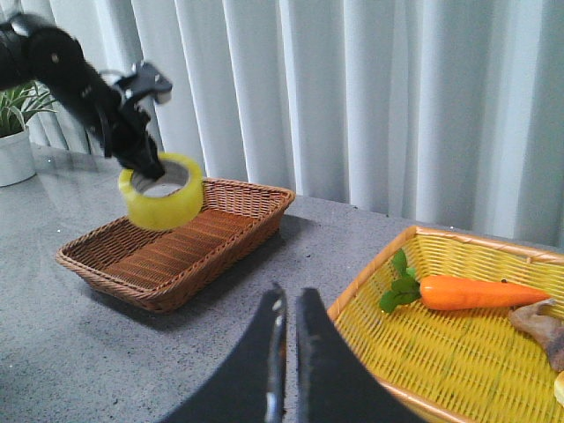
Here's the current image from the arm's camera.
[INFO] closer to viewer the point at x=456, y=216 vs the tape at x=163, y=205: the tape at x=163, y=205
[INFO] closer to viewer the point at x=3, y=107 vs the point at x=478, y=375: the point at x=478, y=375
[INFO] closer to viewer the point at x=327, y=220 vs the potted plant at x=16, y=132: the point at x=327, y=220
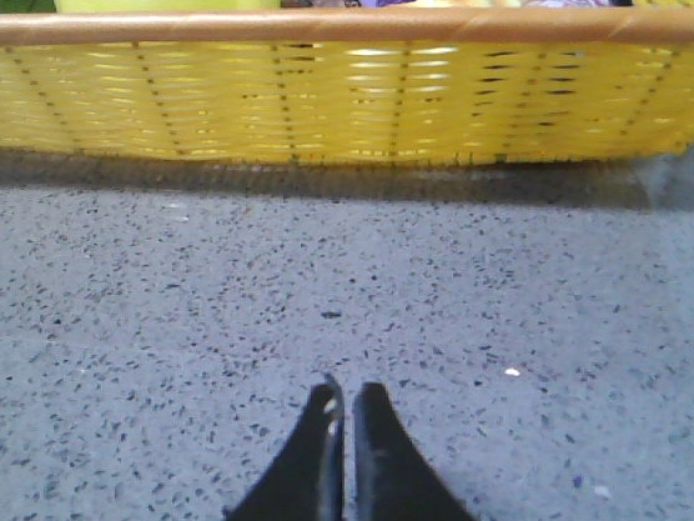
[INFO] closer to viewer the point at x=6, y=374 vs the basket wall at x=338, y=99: the point at x=6, y=374
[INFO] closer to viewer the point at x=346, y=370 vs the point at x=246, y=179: the point at x=346, y=370
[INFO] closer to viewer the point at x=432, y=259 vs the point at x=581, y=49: the point at x=581, y=49
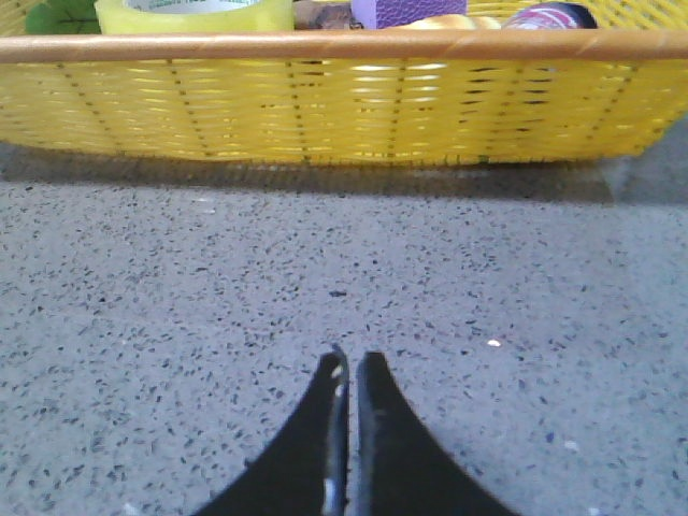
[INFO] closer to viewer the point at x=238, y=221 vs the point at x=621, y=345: the point at x=621, y=345
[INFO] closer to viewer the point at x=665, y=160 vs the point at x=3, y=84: the point at x=3, y=84
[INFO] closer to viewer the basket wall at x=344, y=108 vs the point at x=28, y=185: the basket wall at x=344, y=108
